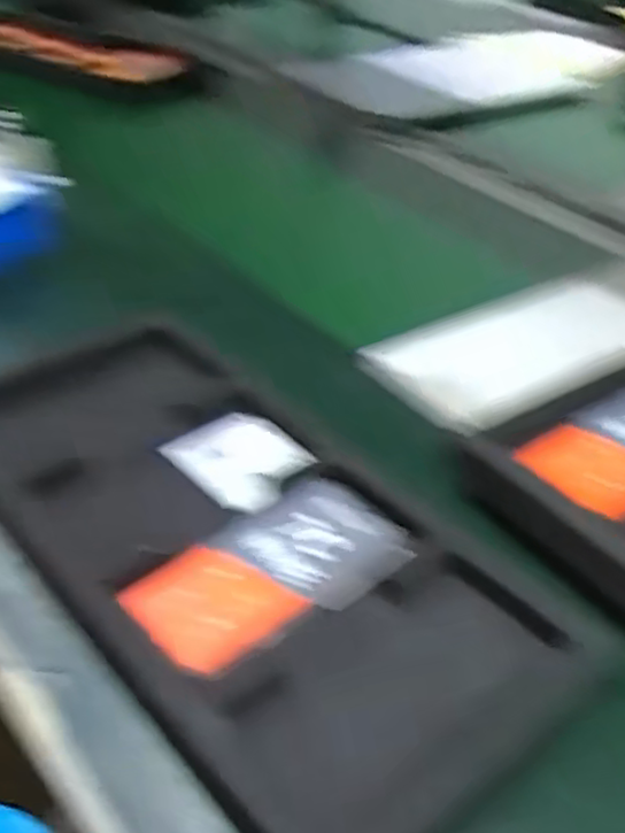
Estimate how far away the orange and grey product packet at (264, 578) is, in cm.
50.8
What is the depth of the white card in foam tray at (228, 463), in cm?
60.1
